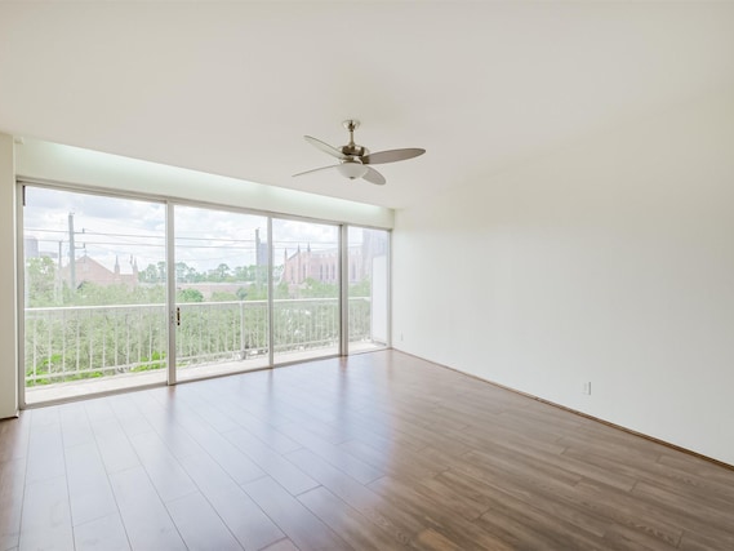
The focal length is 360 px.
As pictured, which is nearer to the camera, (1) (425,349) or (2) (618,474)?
(2) (618,474)

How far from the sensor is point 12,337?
3.04 meters

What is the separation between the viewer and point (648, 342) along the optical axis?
302 centimetres

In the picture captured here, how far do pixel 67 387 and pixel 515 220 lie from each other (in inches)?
213

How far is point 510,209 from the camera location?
13.9ft

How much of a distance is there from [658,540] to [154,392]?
13.9ft

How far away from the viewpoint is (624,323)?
3.17 meters

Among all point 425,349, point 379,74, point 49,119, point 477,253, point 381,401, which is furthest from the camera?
point 425,349

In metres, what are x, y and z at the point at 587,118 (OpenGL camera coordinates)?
(1.73, 1.24, -2.93)

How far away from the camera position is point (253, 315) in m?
5.13

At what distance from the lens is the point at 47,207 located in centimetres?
357

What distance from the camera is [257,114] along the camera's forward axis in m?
2.70

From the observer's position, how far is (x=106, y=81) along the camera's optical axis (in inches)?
88.0

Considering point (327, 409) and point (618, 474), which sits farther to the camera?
point (327, 409)

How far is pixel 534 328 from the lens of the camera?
3.96 meters

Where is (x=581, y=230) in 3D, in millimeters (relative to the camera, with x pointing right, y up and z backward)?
(2021, 428, -3521)

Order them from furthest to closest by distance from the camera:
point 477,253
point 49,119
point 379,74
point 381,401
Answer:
1. point 477,253
2. point 381,401
3. point 49,119
4. point 379,74

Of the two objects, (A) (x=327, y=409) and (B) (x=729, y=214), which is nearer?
(B) (x=729, y=214)

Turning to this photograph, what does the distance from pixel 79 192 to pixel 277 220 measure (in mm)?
2237

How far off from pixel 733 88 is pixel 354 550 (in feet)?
12.2

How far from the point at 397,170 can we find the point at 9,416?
171 inches

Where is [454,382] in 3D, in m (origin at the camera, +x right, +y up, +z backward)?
(1.06, -1.30, -4.46)

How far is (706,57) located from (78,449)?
191 inches
